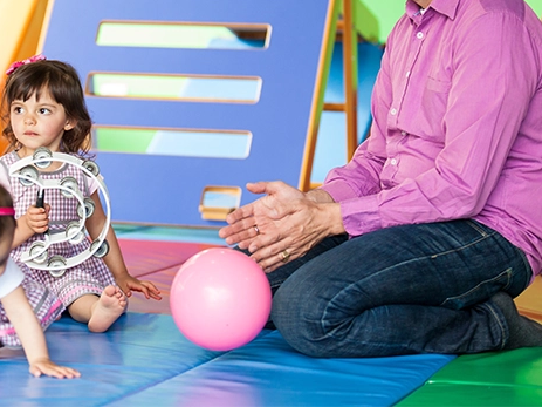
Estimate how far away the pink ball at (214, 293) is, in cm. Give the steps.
Opposite edges: (169, 299), (272, 299)
True size: about 23.5 cm
Apparent size = 272 - 169 = 103 px
Focal length: about 1000 px
Distance = focal length * true size / apparent size = 1000 * 23.5 / 103 = 228.2 cm
